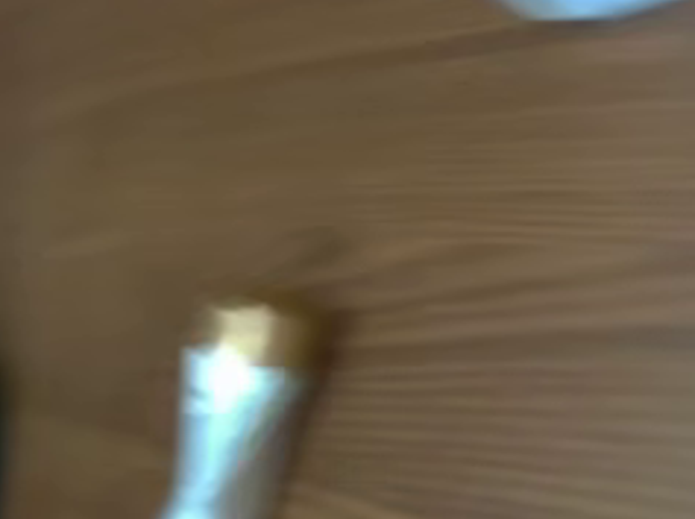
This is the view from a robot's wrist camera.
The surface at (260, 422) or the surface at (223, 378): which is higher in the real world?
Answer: the surface at (223, 378)
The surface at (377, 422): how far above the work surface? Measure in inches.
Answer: 0.0 inches
